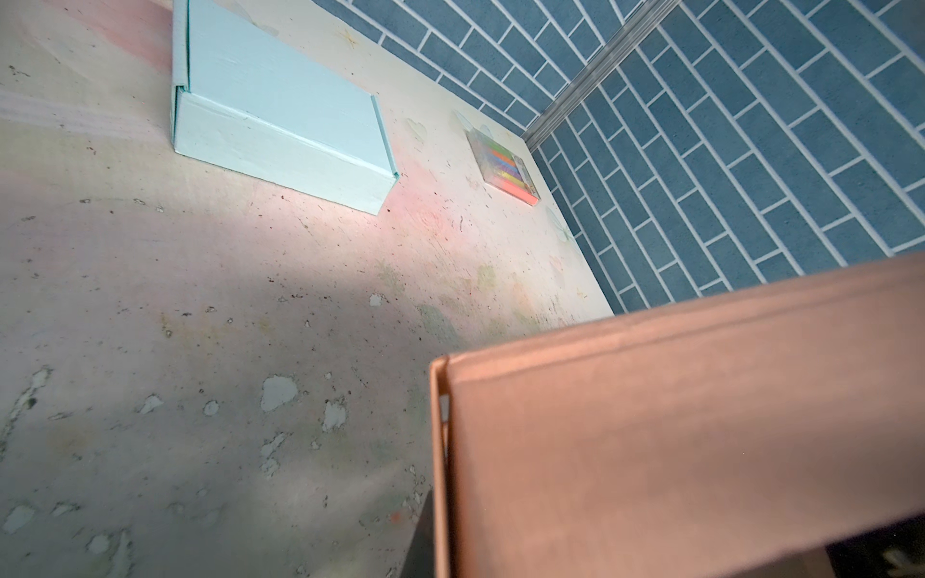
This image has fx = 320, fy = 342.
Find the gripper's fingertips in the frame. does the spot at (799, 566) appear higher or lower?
lower
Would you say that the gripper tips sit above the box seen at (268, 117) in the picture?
no
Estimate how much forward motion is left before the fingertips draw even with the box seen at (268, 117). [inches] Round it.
8
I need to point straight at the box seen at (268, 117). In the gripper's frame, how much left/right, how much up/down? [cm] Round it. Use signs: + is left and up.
(+12, +10)
